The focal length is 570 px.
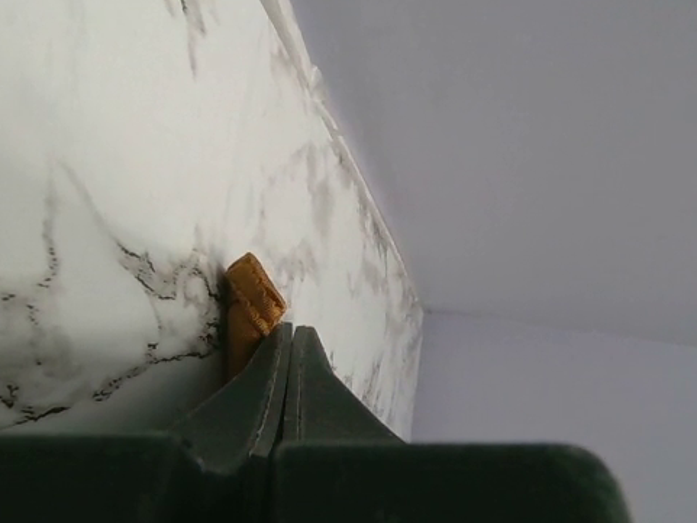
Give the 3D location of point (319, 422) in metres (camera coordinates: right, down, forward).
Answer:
(-0.004, 0.024, 0.084)

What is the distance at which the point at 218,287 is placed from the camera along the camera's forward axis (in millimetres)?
131

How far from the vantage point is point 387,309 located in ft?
1.304

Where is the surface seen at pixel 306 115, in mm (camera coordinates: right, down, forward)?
(-14, -47, 184)

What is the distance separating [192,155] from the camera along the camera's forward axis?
0.114 metres

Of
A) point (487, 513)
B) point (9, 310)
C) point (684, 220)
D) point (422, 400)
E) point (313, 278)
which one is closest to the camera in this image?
point (487, 513)

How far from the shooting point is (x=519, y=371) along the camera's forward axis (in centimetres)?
71.7

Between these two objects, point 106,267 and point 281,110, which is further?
point 281,110

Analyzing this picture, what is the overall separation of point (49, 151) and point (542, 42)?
158mm

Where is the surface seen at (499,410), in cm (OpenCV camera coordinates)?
(18.6, 18.5, 70.8)

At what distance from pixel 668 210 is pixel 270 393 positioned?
10.93 inches

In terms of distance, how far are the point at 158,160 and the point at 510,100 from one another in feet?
0.514

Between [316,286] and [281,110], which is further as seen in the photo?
[316,286]

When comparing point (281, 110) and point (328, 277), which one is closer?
point (281, 110)

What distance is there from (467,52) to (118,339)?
0.498ft

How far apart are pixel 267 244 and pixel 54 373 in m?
0.085

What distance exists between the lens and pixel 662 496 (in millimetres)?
652

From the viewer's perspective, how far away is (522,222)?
35.2 cm

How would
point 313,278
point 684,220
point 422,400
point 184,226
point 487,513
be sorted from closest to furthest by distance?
point 487,513 < point 184,226 < point 313,278 < point 684,220 < point 422,400

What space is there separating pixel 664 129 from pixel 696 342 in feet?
1.725

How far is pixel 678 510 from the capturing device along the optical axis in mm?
646

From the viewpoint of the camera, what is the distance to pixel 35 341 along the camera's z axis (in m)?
0.076

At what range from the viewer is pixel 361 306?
0.306m
